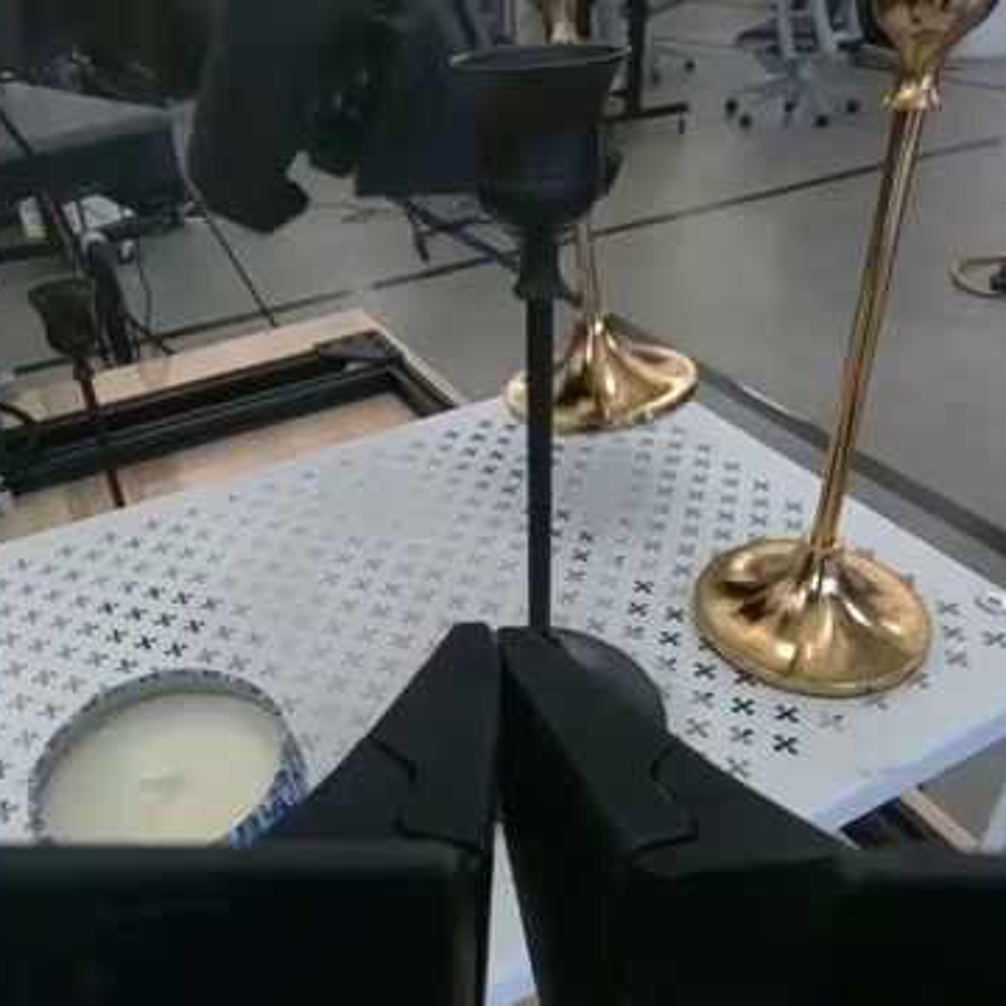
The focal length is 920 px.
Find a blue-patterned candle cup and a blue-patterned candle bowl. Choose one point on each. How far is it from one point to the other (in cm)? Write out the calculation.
Blue-patterned candle cup: pixel (169, 767), depth ≈ 20.7 cm
Blue-patterned candle bowl: pixel (169, 683), depth ≈ 22.6 cm
Gap in the image plane ≈ 1.6 cm
Depth gap = 22.6 - 20.7 = 1.9 cm
Distance = sqrt(gap in the image plane^2 + depth gap^2) = sqrt(1.6^2 + 1.9^2) = 2.5 cm
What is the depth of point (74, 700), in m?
0.272
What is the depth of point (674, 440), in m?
0.366
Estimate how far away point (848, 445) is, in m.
0.239
